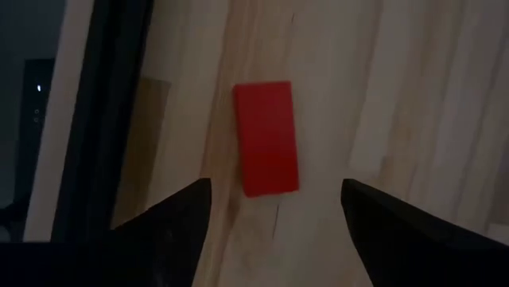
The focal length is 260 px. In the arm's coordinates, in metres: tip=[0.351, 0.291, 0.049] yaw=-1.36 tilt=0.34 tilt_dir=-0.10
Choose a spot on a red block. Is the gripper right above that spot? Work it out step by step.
Red block: pixel (266, 137)
Spot straight below the gripper: (269, 180)
Offset right in the image ≈ -0.001 m
Offset up in the image ≈ 0.023 m
Image right, in the arm's axes = (cos(yaw), sin(yaw)) = (cos(-1.36), sin(-1.36)) = (0.209, -0.978)
Image up, in the arm's axes = (-sin(yaw), cos(yaw)) = (0.978, 0.209)
Move = offset right * image right + offset up * image up = -0.001 * (0.209, -0.978) + 0.023 * (0.978, 0.209) = (0.022, 0.006) m
Target = tip + move = (0.351, 0.291) + (0.022, 0.006) = (0.373, 0.297) m
Length of the move = sqrt(0.022^2 + 0.006^2) = 0.023 m
Lined up (within 0.02 m)? 0.023 >= 0.02, so no
